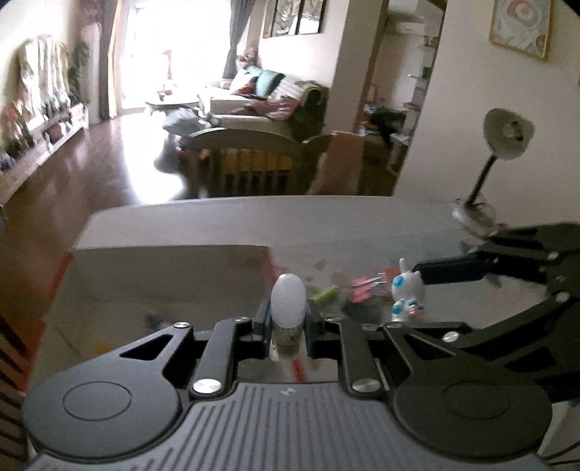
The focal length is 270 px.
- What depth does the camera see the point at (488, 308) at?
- Approx. 467 mm.
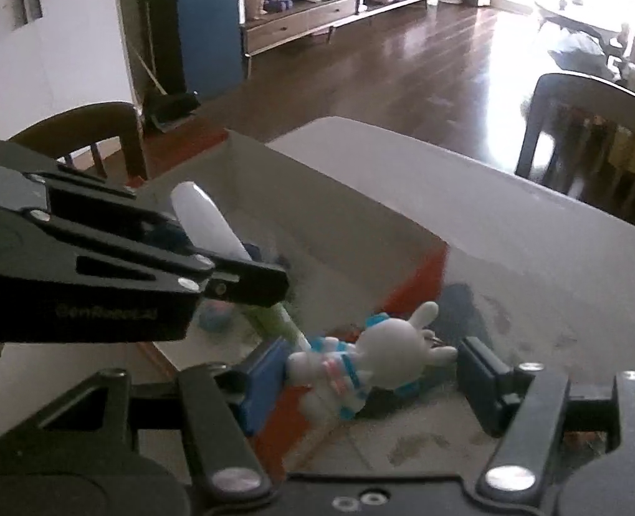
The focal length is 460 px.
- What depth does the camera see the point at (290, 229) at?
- Approx. 504 mm.
